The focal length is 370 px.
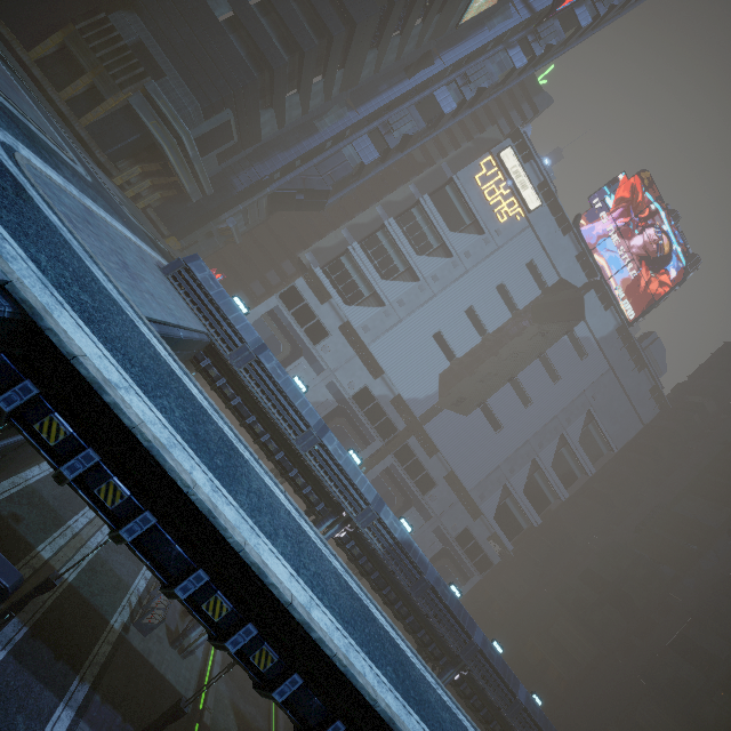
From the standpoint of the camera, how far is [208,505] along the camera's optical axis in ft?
18.5

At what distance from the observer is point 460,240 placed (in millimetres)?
50750

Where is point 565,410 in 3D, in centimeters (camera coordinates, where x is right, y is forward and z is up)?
(3066, 5591, -690)

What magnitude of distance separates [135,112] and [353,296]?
92.5ft

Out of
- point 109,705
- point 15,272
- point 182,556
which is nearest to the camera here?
point 15,272

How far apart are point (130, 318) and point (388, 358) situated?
135ft

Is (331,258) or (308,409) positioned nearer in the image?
(308,409)

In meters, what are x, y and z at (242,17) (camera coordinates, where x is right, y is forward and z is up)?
(-9.23, 27.47, 26.14)

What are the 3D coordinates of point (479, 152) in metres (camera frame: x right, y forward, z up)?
(16.83, 54.12, 31.54)

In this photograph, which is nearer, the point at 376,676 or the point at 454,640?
the point at 376,676

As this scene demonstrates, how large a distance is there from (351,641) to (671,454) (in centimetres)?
7498

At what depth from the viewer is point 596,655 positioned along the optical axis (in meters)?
44.0

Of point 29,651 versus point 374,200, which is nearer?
point 29,651

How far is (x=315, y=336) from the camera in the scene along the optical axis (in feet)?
153

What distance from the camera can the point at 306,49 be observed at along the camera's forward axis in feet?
93.8

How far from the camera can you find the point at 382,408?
49.1m

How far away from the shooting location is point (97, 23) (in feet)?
78.7

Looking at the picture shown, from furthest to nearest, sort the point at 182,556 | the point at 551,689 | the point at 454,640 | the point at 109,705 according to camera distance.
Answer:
the point at 551,689
the point at 454,640
the point at 109,705
the point at 182,556

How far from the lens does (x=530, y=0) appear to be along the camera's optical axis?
43.1 m

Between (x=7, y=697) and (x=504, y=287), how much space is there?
2228 inches

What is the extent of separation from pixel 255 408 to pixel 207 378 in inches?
123

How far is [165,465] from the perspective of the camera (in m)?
5.45

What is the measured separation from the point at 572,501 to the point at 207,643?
58.0m
